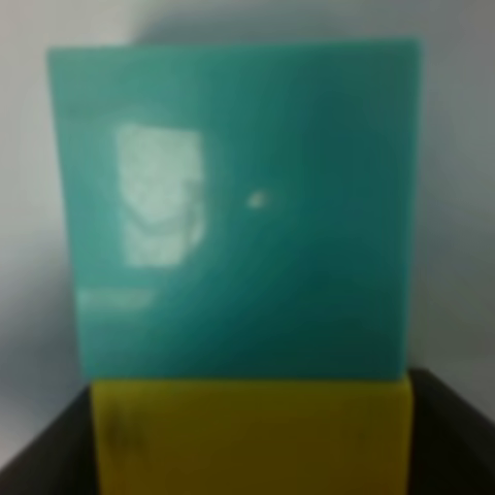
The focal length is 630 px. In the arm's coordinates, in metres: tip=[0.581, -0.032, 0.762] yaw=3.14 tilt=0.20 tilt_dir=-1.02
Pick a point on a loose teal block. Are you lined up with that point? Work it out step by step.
Loose teal block: pixel (236, 206)
Spot straight below the gripper: (246, 404)
Gap right in the picture: about 0.000 m
Gap up in the picture: about 0.043 m
Picture right, in the arm's axes = (cos(yaw), sin(yaw)) = (cos(3.14), sin(3.14)) = (-1.000, 0.002)
Picture up, in the arm's axes = (-sin(yaw), cos(yaw)) = (-0.002, -1.000)
Move = gap right * picture right + gap up * picture up = 0.000 * (-1.000, 0.002) + 0.043 * (-0.002, -1.000) = (0.000, -0.043) m
Target = tip + move = (0.581, -0.032) + (0.000, -0.043) = (0.581, -0.075) m
Length of the move = sqrt(0.000^2 + (-0.043)^2) = 0.043 m
Lined up (within 0.02 m)? 0.043 >= 0.02, so no
